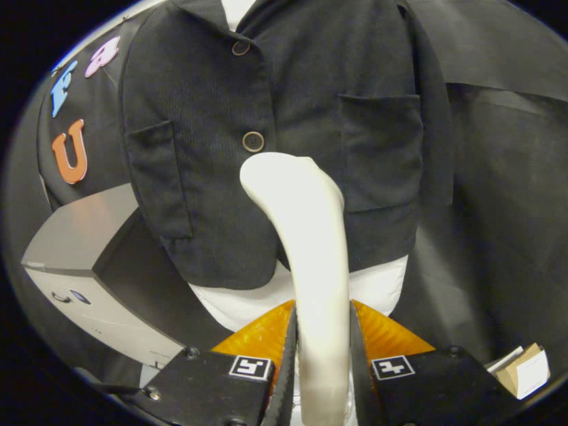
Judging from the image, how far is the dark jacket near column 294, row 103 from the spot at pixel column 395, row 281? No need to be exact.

Around 304 mm

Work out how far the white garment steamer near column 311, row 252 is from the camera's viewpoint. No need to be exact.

Around 126 mm

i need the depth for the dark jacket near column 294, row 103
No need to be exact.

Around 188 mm

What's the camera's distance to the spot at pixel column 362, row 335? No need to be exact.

Around 87 mm

